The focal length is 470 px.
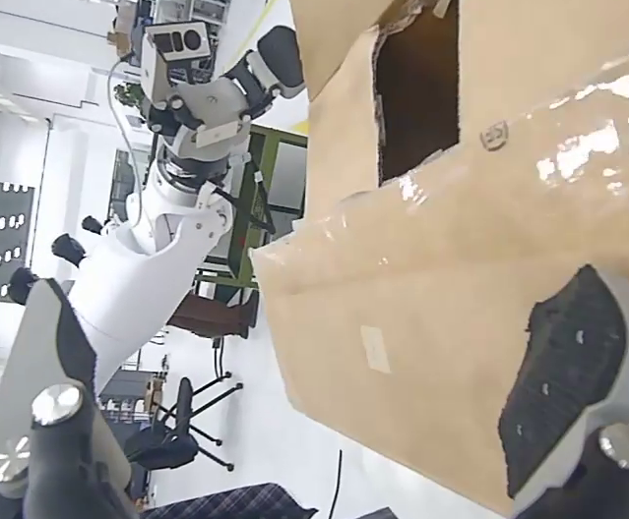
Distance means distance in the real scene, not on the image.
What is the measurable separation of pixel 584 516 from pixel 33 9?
6375 millimetres

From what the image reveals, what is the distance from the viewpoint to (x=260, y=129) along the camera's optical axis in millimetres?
1742

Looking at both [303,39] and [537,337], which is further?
[303,39]

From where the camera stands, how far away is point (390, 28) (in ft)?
0.780

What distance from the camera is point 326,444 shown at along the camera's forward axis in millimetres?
1985

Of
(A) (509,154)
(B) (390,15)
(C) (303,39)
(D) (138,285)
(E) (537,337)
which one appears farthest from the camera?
(D) (138,285)

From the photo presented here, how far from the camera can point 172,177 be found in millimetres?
430

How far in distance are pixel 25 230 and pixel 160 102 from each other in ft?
22.334

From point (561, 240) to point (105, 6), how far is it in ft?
19.662

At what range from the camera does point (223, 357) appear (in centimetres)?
360.8

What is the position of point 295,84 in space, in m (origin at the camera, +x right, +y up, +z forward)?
(-0.017, 0.142, 0.380)

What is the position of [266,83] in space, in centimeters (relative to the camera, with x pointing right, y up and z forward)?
(-4.2, 14.5, 38.7)

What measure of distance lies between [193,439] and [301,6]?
11.021 feet

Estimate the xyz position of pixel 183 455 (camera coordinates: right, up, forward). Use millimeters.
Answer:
(-918, -1364, 3212)

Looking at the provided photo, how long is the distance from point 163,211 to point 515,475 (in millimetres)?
428

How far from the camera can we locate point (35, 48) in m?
5.046

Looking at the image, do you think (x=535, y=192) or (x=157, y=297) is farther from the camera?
(x=157, y=297)

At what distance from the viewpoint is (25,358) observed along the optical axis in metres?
0.094

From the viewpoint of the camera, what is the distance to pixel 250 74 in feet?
1.286

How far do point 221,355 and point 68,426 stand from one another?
12.110 feet

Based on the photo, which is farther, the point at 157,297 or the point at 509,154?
the point at 157,297

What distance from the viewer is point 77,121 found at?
19.778 feet

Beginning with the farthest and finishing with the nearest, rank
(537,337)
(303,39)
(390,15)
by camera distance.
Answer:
(303,39) > (390,15) > (537,337)
